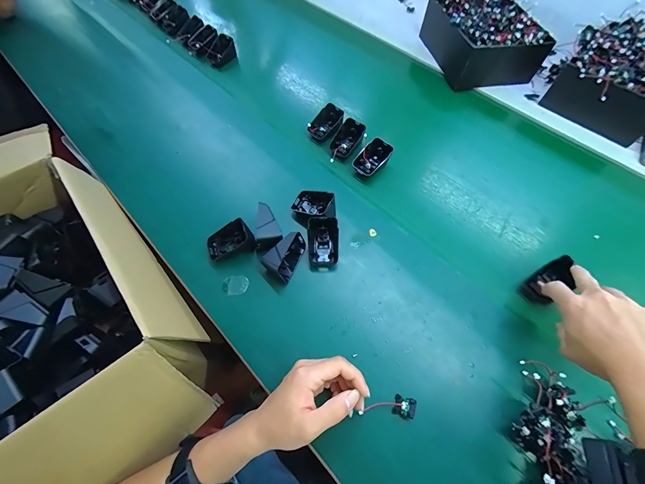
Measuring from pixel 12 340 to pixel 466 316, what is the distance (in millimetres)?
590

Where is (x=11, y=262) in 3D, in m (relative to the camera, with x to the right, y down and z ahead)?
(-0.470, 0.031, 0.437)

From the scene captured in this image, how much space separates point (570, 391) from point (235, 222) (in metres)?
0.471

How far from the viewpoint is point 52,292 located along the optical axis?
1.391ft

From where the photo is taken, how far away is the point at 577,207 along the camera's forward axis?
74.4 centimetres

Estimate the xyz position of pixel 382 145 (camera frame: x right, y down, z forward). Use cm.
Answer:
(10.4, -16.7, 50.2)

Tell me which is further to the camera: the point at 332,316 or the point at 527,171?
the point at 527,171

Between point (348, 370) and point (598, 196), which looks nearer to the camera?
point (348, 370)

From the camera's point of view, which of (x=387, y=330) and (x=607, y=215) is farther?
(x=607, y=215)

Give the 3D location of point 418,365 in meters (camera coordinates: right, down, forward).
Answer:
(0.122, 0.156, 0.365)

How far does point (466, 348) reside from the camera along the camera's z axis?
1.220 feet

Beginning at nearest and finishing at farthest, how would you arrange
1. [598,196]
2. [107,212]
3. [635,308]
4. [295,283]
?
1. [635,308]
2. [295,283]
3. [107,212]
4. [598,196]

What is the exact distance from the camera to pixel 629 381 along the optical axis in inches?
9.54

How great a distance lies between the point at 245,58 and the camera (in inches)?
50.21

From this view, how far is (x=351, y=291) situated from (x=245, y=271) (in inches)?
6.35

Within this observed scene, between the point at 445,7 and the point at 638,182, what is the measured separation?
58.3cm

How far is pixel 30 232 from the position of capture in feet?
1.513

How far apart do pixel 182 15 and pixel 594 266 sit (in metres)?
1.246

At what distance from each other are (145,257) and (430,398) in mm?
633

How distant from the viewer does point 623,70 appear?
0.510m

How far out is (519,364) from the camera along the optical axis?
359 mm

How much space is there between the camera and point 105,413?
31.4 centimetres

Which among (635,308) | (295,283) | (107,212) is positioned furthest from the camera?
(107,212)
